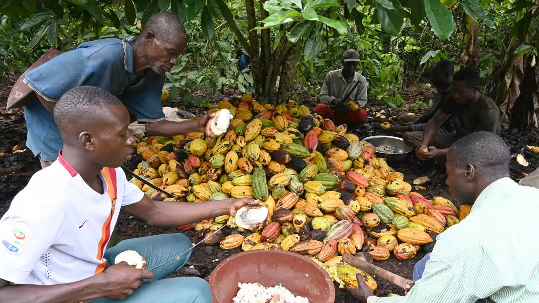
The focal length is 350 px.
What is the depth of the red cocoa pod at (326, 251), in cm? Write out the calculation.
Edge pixels: (336, 240), (319, 261)
Physical size ~ 19.9 cm
Apparent size = sqrt((336 - 319)**2 + (261 - 240)**2) = 27 px
Distance from the camera = focal length * physical size / apparent size = 350 * 19.9 / 27 = 258.0 cm
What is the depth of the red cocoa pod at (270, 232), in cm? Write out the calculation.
Edge pixels: (271, 222), (271, 242)
Physical size ~ 16.1 cm
Apparent size = 242 - 222 = 20 px
Distance from the camera = focal length * physical size / apparent size = 350 * 16.1 / 20 = 281.8 cm
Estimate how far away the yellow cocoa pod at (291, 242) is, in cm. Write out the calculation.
Edge pixels: (280, 248), (298, 234)
Physical size ~ 17.1 cm
Apparent size = sqrt((298 - 280)**2 + (248 - 234)**2) = 23 px
Distance from the camera = focal length * physical size / apparent size = 350 * 17.1 / 23 = 260.2 cm
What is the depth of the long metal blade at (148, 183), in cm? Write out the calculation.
Edge pixels: (121, 167), (173, 197)
Physical size ~ 42.4 cm
Apparent size = sqrt((173 - 121)**2 + (197 - 167)**2) = 60 px
Distance from the camera = focal length * physical size / apparent size = 350 * 42.4 / 60 = 247.3 cm
